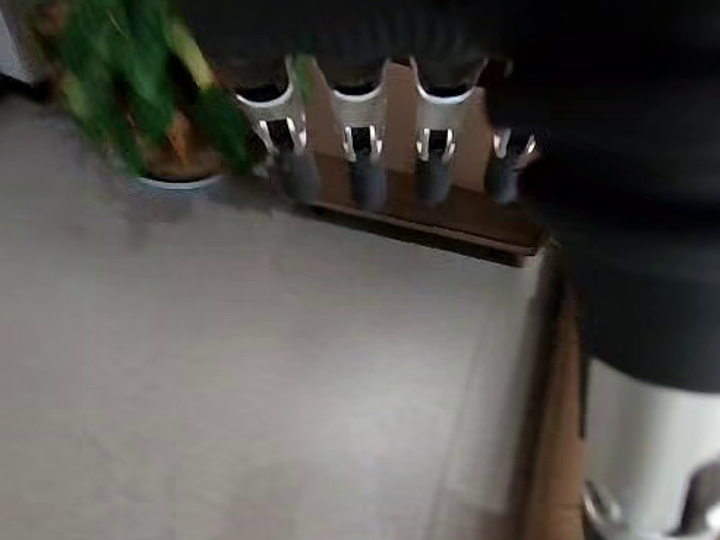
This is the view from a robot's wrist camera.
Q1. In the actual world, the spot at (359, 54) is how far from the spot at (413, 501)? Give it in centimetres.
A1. 69 centimetres

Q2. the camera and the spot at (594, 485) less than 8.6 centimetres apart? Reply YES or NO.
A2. NO

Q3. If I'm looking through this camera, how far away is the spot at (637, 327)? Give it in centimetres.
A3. 9 centimetres

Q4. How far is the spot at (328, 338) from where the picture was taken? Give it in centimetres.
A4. 82 centimetres

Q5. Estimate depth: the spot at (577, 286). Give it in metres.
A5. 0.09 metres

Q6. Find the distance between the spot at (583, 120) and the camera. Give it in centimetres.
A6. 6 centimetres

